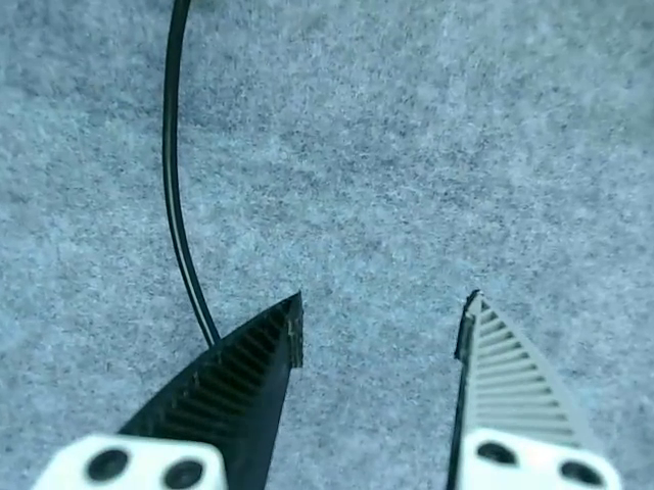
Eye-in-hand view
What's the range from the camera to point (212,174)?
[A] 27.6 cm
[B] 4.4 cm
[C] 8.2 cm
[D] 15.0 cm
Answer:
D
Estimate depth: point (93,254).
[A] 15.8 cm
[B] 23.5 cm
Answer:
A
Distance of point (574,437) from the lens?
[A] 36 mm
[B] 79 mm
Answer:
B
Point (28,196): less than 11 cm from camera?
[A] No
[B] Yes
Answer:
A
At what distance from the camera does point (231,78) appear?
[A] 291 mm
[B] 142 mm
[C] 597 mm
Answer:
B
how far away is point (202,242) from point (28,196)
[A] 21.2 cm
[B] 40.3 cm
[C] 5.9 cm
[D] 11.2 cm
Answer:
C
